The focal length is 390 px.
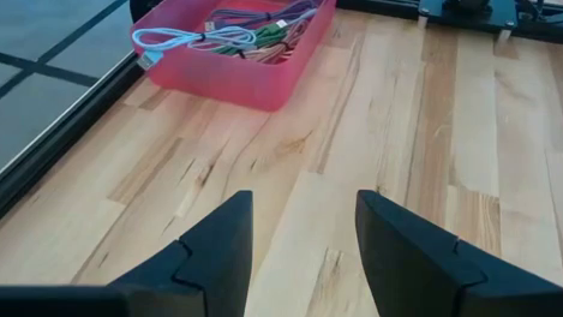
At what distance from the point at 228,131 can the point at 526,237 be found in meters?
0.285

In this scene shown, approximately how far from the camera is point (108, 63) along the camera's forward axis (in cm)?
190.6

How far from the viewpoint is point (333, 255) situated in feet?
1.029

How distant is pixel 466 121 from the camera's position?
41.6 centimetres

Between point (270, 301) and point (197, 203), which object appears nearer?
point (270, 301)

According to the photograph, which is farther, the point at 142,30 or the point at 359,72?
the point at 359,72

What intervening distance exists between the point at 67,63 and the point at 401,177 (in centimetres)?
201.2

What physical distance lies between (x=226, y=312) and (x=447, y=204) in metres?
0.313

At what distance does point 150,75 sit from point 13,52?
2029mm

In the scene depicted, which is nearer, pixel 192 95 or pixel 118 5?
pixel 192 95

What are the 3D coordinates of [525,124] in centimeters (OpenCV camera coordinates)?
(25.7, -3.6, 41.3)

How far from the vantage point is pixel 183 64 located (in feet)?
1.352

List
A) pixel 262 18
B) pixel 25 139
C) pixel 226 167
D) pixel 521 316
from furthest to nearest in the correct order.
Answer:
1. pixel 25 139
2. pixel 262 18
3. pixel 226 167
4. pixel 521 316

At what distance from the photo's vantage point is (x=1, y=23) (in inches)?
85.68

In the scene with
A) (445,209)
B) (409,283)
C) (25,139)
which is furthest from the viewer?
(25,139)

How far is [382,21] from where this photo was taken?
1.828 ft

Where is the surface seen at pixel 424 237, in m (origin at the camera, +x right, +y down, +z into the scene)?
(0.028, 0.015, 0.078)

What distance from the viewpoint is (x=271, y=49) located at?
48.1cm

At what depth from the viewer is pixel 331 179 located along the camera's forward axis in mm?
366

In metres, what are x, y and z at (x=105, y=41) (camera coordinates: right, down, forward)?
(-0.960, -0.636, 2.056)

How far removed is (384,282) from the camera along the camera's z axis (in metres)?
0.088

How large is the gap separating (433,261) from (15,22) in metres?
2.777

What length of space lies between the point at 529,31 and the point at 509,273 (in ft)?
1.889
